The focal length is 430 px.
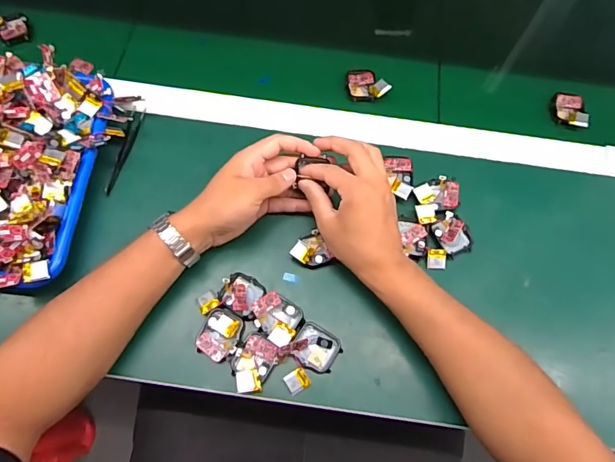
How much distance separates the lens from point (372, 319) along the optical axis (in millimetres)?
440

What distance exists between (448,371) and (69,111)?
46.2 centimetres

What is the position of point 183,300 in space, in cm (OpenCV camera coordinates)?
(-12.4, 7.0, 43.8)

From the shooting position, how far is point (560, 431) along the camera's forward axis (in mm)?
339

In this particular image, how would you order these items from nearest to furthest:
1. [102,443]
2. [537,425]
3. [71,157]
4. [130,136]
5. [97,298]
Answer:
1. [537,425]
2. [97,298]
3. [71,157]
4. [130,136]
5. [102,443]

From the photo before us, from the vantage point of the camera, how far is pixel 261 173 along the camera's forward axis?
1.436 feet

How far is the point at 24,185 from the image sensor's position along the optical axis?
1.400ft

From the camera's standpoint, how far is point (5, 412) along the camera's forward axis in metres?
0.34

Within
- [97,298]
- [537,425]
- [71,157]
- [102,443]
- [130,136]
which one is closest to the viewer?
[537,425]

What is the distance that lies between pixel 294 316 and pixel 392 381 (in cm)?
11.3

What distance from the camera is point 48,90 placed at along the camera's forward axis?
46.1 cm

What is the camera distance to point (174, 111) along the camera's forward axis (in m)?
0.54

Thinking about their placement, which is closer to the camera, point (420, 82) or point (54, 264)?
point (54, 264)

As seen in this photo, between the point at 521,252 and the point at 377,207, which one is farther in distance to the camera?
the point at 521,252

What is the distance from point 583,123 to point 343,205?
337 mm

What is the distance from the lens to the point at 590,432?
0.35 metres

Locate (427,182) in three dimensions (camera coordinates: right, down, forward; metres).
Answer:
(0.134, -0.054, 0.487)

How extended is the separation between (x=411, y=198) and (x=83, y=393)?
372mm

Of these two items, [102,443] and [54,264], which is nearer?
[54,264]

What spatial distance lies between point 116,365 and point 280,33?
93.1 centimetres

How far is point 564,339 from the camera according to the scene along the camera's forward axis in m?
0.45

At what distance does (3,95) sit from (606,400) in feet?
2.18

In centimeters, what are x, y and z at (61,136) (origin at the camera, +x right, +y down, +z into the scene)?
(-25.5, -9.8, 45.1)
